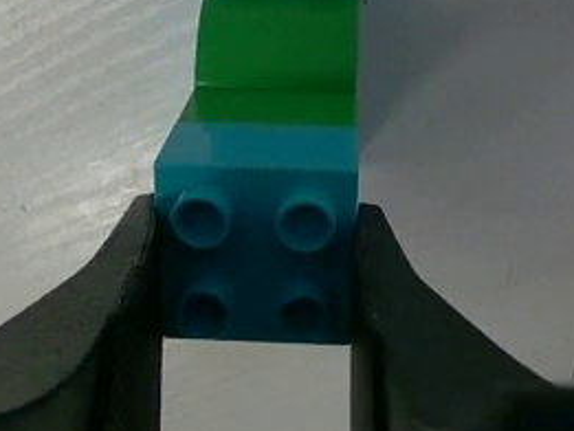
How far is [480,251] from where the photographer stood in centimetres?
21.8

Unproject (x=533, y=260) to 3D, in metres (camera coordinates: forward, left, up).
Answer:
(0.218, -0.062, -0.011)

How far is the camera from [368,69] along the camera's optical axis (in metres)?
0.200

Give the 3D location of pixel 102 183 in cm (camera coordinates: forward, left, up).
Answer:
(21.7, 4.6, 0.8)

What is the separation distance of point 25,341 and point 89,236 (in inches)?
5.38

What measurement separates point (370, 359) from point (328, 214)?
0.038 metres

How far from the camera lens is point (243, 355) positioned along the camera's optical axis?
0.773 ft

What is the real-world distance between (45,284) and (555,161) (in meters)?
0.134

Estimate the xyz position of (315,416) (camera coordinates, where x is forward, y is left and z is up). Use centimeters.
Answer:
(24.2, -0.8, -5.4)

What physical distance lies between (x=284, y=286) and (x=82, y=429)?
0.196ft

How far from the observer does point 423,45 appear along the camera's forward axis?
196mm

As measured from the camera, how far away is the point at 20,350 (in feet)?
0.285

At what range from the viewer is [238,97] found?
15.9 cm

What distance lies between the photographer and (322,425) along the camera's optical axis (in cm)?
24.3

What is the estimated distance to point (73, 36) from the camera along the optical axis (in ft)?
0.659

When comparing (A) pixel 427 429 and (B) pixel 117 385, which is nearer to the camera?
(A) pixel 427 429

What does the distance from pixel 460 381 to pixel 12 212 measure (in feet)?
0.551

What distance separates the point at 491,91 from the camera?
200 millimetres

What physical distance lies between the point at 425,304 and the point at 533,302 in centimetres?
13.1
